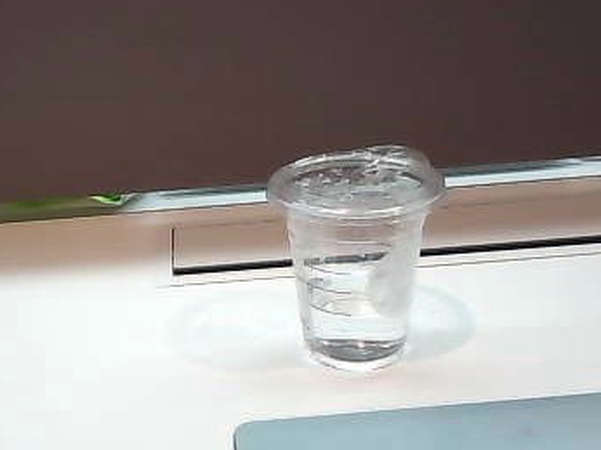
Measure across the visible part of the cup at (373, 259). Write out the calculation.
True span ≈ 12.2 cm
Edges: (345, 151), (399, 356)
Apparent span = √((399 - 345)² + (356 - 151)²) = 212 px
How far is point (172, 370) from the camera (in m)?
0.466
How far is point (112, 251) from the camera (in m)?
0.635
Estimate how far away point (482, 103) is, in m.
0.655
